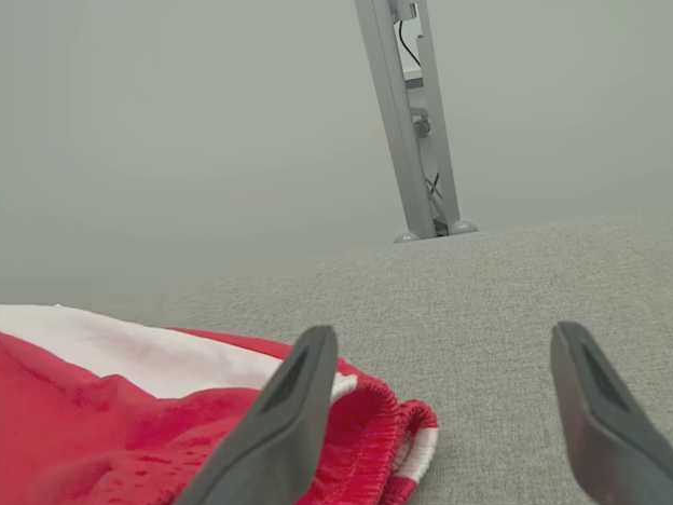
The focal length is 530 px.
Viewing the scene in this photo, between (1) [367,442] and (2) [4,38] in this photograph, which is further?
(2) [4,38]

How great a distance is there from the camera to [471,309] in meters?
0.28

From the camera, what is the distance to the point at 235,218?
735 millimetres

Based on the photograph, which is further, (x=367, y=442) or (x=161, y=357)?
(x=161, y=357)

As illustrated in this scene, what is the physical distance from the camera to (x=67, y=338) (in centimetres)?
30.8

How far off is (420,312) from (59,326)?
0.648ft

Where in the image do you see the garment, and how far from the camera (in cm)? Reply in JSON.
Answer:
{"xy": [15, 444], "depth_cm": 25.2}

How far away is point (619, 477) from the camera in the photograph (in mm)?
65

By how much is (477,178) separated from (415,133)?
0.315ft

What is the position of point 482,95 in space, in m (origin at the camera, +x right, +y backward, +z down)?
(0.172, -0.621, -0.187)

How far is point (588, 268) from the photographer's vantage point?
0.29 metres

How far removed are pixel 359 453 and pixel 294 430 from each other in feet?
0.36

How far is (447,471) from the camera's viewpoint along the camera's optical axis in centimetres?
18.9

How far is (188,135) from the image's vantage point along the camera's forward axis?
0.70m

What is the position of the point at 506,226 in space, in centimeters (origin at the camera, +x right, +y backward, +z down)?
(22.4, -68.1, -3.7)

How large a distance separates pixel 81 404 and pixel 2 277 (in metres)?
0.66

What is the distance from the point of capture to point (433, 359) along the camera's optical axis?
24.9cm

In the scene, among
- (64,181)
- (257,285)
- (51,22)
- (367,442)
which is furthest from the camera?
(64,181)
